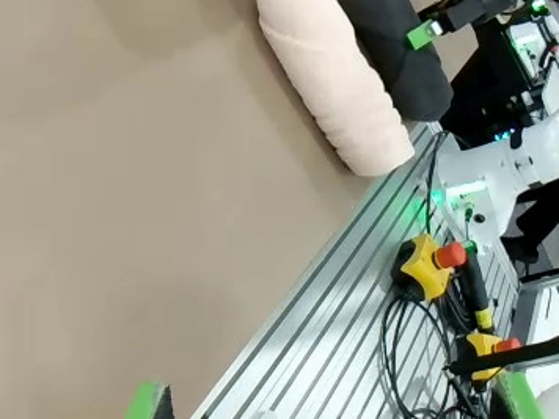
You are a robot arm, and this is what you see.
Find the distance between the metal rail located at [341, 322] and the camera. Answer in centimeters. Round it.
74 cm
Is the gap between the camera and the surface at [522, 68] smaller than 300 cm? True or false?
True
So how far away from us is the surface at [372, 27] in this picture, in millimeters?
661 mm
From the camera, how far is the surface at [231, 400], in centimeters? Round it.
56 cm
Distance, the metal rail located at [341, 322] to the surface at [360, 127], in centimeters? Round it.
30 cm
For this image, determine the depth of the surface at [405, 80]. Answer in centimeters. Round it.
68 cm
